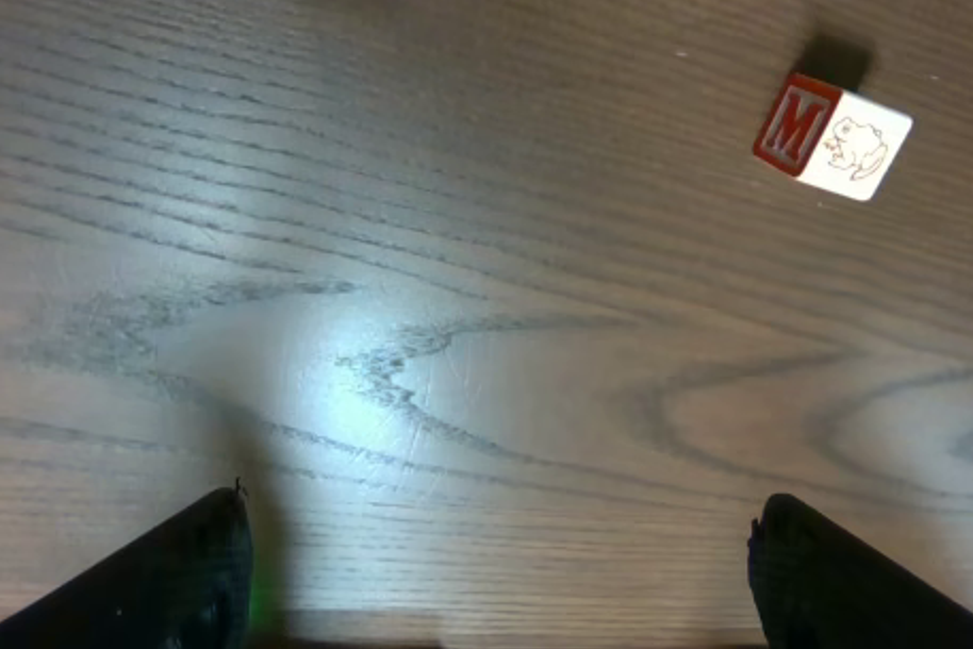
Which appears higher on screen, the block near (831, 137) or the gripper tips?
The block near (831, 137).
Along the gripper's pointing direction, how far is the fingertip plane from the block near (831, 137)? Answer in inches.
Around 5.5 inches.
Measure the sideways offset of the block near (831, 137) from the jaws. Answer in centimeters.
10.2 centimeters to the right.
